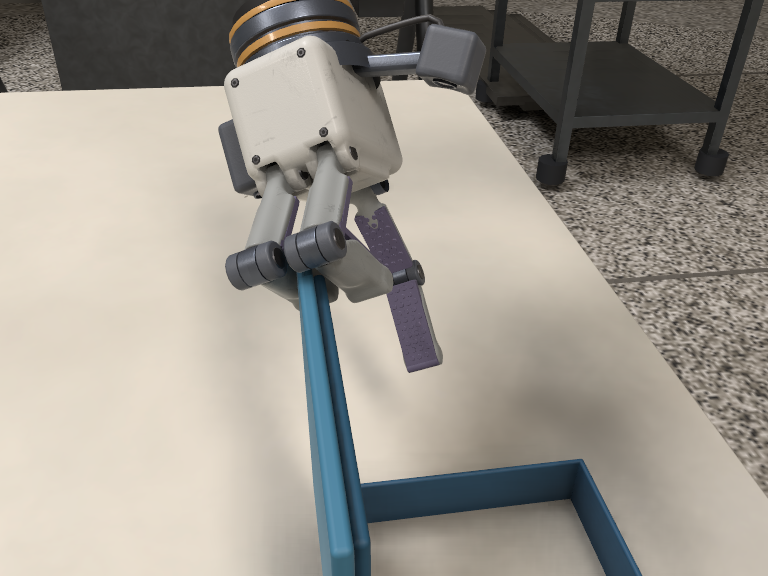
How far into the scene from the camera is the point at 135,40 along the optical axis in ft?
9.78

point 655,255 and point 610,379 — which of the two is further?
point 655,255

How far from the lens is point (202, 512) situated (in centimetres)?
39.1

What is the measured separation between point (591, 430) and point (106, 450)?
294 millimetres

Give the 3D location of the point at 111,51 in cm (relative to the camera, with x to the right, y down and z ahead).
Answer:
(-112.9, -98.0, 298.9)

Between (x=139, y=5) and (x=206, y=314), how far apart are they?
9.094ft

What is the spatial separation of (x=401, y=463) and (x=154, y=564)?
144 millimetres

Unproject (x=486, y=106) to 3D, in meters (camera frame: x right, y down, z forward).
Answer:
(0.450, -0.796, 3.163)

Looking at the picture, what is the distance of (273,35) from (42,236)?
39.5 centimetres

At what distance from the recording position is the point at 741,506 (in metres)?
0.40

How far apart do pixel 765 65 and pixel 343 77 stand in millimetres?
4117

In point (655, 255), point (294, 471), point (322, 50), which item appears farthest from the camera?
point (655, 255)

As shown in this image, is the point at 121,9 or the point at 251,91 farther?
the point at 121,9

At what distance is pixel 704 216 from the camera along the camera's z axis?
2.37m

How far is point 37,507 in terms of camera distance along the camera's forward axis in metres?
0.39

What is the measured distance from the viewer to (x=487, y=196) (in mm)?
708

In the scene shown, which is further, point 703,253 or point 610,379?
point 703,253

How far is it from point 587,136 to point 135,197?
8.255 ft

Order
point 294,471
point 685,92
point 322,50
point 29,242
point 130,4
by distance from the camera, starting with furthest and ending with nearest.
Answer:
1. point 130,4
2. point 685,92
3. point 29,242
4. point 294,471
5. point 322,50

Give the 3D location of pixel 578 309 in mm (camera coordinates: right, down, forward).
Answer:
(150, 17, 555)

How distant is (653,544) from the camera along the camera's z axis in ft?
1.25

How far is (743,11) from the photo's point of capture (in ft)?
7.52

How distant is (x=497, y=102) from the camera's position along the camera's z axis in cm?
296.5
